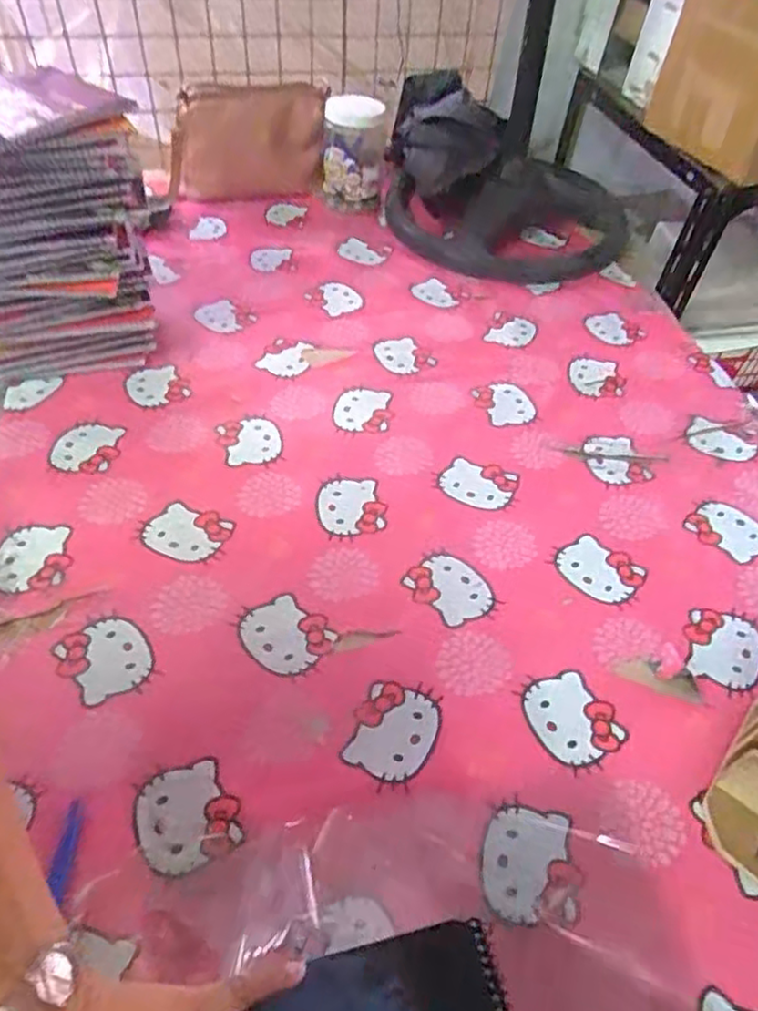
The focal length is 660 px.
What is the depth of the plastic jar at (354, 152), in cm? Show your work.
Opposite edges: (356, 94), (353, 209)
Physical span: about 19.2 cm
Apparent span = sqrt((356 - 353)^2 + (209 - 94)^2) = 115 px
Depth = focal length * physical span / apparent span = 660 * 19.2 / 115 = 110.2 cm
